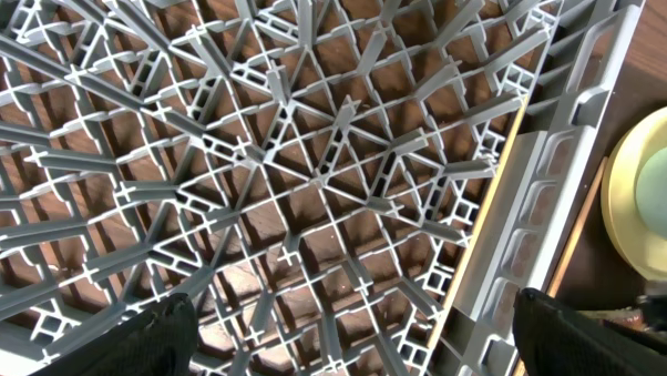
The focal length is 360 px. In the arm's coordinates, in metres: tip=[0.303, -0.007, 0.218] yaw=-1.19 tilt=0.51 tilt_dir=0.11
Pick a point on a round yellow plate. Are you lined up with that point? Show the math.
Round yellow plate: pixel (664, 263)
Going straight down, the gripper lands at: (311, 231)
Gap right in the image ≈ 0.346 m
Gap up in the image ≈ -0.034 m
Image right, in the arm's axes = (cos(yaw), sin(yaw)) = (cos(-1.19), sin(-1.19)) = (0.372, -0.928)
Image up, in the arm's axes = (-sin(yaw), cos(yaw)) = (0.928, 0.372)
Move = gap right × image right + gap up × image up = 0.346 × (0.372, -0.928) + (-0.034) × (0.928, 0.372) = (0.097, -0.334) m
Goal = tip + move = (0.303, -0.007) + (0.097, -0.334) = (0.400, -0.341) m
Distance to move = √(0.097² + (-0.334)²) = 0.348 m
Lined up (within 0.02 m)? 0.348 ≥ 0.02, so no
